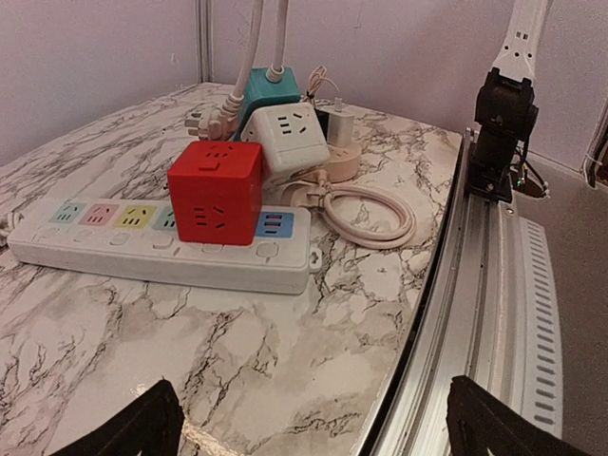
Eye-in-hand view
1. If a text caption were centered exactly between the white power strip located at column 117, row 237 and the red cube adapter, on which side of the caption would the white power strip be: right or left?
left
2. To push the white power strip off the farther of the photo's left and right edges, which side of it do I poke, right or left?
left
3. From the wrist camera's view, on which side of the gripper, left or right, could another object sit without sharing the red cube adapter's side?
right
